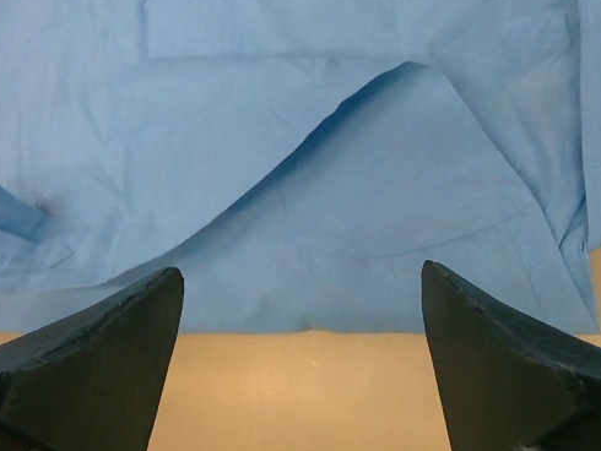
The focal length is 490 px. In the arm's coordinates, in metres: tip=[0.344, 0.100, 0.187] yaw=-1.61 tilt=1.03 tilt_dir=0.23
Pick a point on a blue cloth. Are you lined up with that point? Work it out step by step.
Blue cloth: at (288, 108)
Going straight down, the gripper lands at: (415, 267)
Offset right in the image ≈ -0.080 m
Offset up in the image ≈ 0.107 m
Image right, in the arm's axes = (cos(yaw), sin(yaw)) = (cos(-1.61), sin(-1.61)) = (-0.039, -0.999)
Image up, in the arm's axes = (-sin(yaw), cos(yaw)) = (0.999, -0.039)
Move = offset right × image right + offset up × image up = -0.080 × (-0.039, -0.999) + 0.107 × (0.999, -0.039) = (0.110, 0.076) m
New position = tip + move = (0.344, 0.100) + (0.110, 0.076) = (0.454, 0.176) m
Length of the move = √(0.110² + 0.076²) = 0.134 m
Lined up (within 0.02 m)? 0.134 ≥ 0.02, so no
